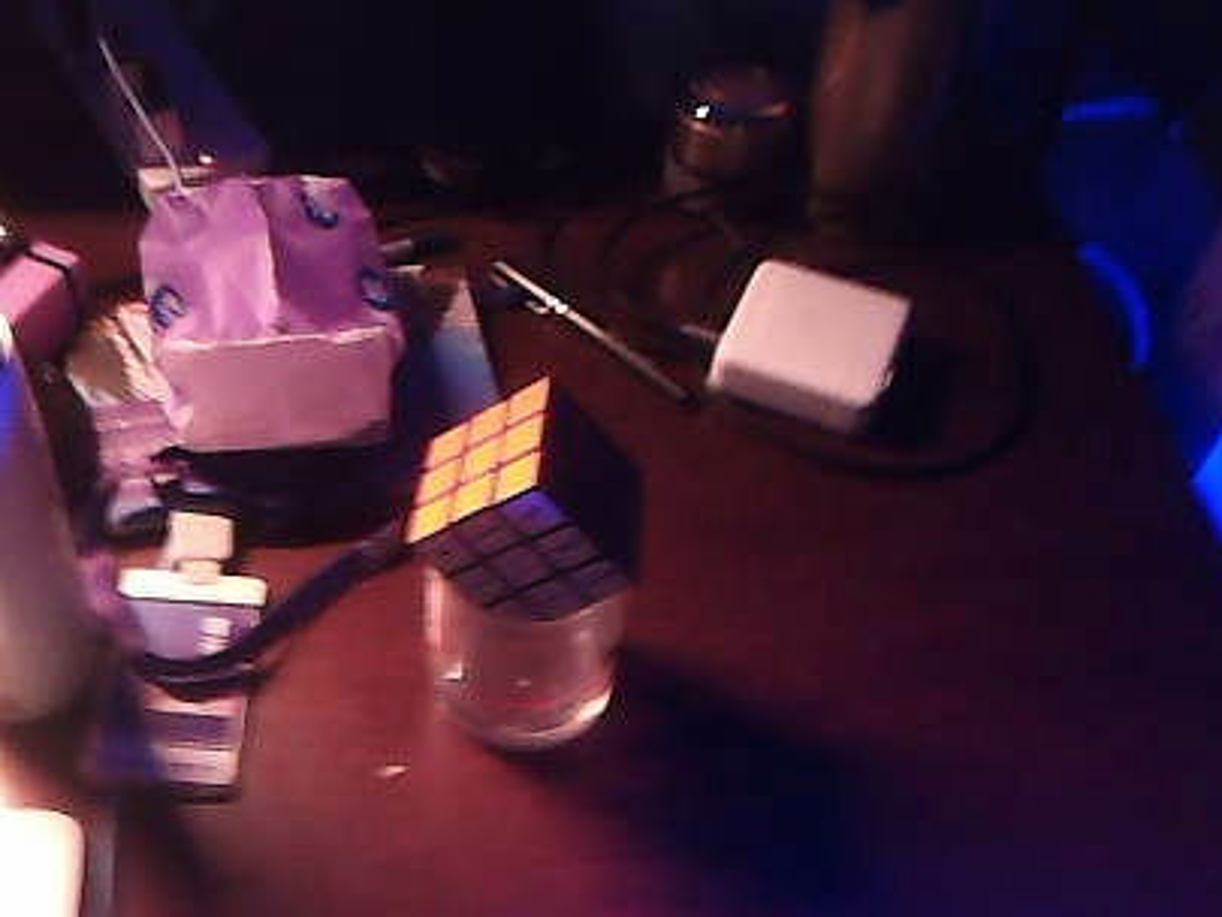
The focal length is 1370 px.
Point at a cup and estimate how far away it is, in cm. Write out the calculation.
Location: (523, 680)
Edges: (430, 655), (613, 674)
Span in pixels = √((613 − 430)² + (674 − 655)²) = 184 px
Actual span ≈ 7.1 cm
Depth = focal length × actual span / span in pixels = 1370 × 7.1 / 184 = 52.9 cm
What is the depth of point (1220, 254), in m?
0.740
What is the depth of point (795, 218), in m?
0.769
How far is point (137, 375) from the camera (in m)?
0.687
